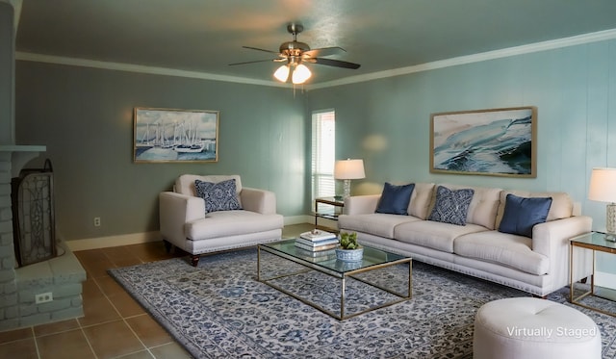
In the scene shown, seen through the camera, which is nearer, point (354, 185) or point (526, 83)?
point (526, 83)

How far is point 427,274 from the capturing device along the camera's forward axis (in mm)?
4363

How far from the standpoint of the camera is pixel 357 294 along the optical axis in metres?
3.79

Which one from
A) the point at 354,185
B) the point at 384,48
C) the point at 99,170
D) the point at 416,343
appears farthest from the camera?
the point at 354,185

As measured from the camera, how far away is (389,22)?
3.71 metres

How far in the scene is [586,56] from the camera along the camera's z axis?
4.06 m

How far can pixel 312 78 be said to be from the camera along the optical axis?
21.6 feet

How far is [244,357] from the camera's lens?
8.70ft

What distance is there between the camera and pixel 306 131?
7.35 metres

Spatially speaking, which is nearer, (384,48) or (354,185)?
(384,48)

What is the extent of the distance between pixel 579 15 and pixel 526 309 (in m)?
2.47

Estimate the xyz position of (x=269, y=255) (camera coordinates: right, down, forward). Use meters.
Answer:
(-0.46, 0.90, 5.13)

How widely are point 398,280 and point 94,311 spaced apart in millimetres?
2692

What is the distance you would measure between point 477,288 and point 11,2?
14.4 feet

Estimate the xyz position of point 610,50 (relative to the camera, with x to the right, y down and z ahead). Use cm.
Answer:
(273, -116, 389)

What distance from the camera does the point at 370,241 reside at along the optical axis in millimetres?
4918

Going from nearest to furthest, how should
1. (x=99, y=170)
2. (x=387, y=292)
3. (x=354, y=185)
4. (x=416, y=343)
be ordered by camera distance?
(x=416, y=343), (x=387, y=292), (x=99, y=170), (x=354, y=185)

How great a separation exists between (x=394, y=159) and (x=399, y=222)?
1.43m

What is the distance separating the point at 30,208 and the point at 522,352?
145 inches

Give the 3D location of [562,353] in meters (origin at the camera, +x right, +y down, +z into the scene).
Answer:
(1.21, 0.83, 2.06)

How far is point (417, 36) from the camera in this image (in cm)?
413

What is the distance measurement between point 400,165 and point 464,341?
3.20 metres

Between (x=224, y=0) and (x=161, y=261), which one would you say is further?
(x=161, y=261)
